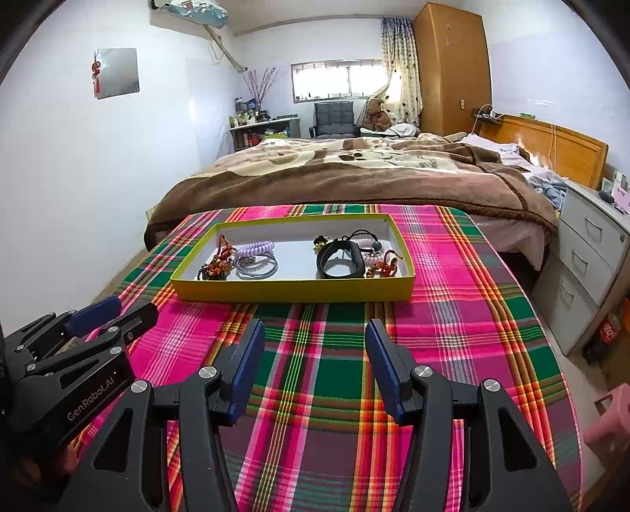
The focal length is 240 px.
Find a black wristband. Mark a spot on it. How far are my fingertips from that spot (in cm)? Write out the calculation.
Where the fingertips would meet: pixel (315, 331), depth: about 12.9 cm
Black wristband: pixel (331, 247), depth: about 30.9 cm
Ahead = object depth - fingertip depth = 30.9 - 12.9 = 18.0 cm
Right of the fingertips: about 2.2 cm
Down from the fingertips: about -5.7 cm
Straight-line distance = sqrt(ahead^2 + right^2 + down^2) = sqrt(18.0^2 + 2.2^2 + (-5.7)^2) = 19.0 cm
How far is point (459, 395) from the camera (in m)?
0.064
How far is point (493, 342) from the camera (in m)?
0.178
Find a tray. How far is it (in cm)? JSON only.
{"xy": [296, 281], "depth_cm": 23.6}
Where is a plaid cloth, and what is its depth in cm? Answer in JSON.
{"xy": [315, 441], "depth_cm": 13.7}
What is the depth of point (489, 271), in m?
0.262
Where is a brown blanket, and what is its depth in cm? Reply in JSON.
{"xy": [405, 175], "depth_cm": 81.7}
